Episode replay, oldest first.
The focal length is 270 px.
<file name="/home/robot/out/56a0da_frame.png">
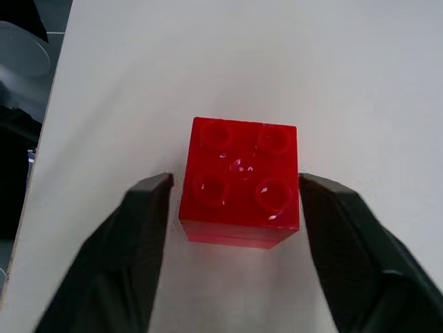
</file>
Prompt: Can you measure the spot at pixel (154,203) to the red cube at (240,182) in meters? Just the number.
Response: 0.03

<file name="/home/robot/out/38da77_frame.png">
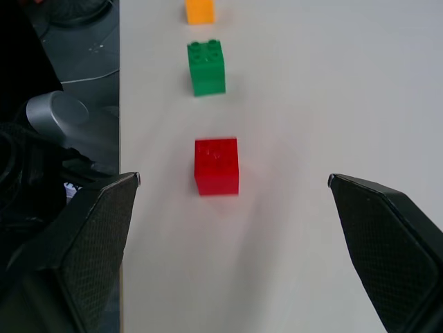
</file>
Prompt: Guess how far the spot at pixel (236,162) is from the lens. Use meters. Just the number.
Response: 0.19

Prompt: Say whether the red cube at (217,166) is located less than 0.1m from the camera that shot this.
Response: No

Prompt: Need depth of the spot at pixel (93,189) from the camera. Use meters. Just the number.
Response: 0.07

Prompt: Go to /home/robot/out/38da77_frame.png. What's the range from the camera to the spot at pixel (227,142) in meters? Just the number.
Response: 0.19

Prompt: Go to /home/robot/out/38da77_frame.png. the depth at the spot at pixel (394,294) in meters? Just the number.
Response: 0.07

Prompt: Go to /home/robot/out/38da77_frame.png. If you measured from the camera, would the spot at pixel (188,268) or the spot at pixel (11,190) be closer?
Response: spot at pixel (188,268)

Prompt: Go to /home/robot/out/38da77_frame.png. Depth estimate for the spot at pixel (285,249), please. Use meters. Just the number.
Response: 0.19

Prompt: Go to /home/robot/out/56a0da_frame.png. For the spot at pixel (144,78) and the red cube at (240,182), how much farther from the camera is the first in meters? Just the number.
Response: 0.06

